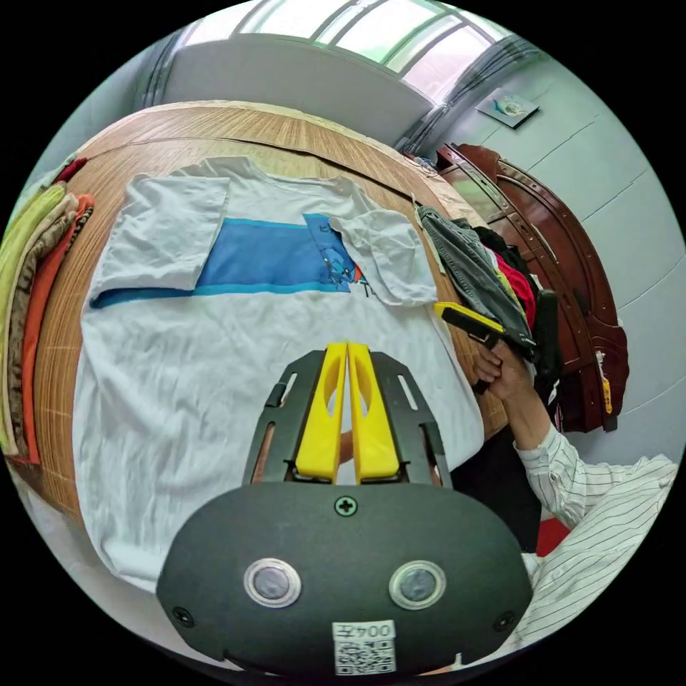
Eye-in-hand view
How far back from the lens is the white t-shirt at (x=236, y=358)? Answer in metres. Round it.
That's 0.28 m.

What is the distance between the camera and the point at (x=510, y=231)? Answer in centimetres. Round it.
It's 117 cm away.

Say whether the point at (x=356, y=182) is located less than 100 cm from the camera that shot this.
yes

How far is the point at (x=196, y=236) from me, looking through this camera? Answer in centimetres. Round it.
Looks like 28 cm.

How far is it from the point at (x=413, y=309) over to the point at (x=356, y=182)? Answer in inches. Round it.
Roughly 21 in.

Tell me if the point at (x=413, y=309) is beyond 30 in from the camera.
no

